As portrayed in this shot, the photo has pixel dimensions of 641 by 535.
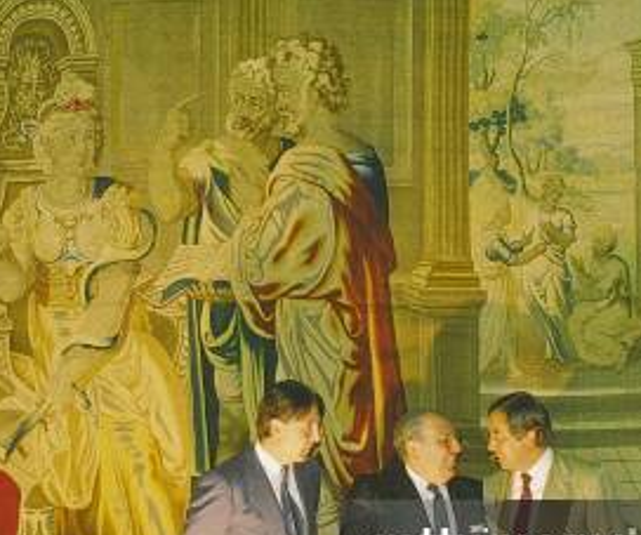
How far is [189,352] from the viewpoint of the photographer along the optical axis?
7.19 metres

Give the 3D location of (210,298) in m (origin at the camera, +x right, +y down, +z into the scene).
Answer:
(-0.47, 0.13, 7.21)

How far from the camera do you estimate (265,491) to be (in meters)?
6.19

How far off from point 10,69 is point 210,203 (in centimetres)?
104

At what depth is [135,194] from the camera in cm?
725

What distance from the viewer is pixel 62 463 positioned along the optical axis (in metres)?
7.17

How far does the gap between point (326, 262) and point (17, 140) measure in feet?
4.69

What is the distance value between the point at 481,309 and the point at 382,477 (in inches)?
37.5

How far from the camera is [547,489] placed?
6.65 m

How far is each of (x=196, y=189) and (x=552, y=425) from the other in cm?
181

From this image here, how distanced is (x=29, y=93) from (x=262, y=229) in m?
1.16

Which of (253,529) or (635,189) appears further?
(635,189)

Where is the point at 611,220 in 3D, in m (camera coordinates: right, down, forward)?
(1.22, -0.19, 7.24)

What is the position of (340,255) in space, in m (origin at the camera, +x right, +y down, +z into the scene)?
(0.08, -0.05, 7.22)

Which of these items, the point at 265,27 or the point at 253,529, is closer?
the point at 253,529

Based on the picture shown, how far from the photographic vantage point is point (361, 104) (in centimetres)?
727

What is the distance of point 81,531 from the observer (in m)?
7.15

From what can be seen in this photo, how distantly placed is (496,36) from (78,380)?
2286mm

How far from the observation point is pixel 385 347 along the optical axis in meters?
7.19

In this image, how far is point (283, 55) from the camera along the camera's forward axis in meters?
7.26
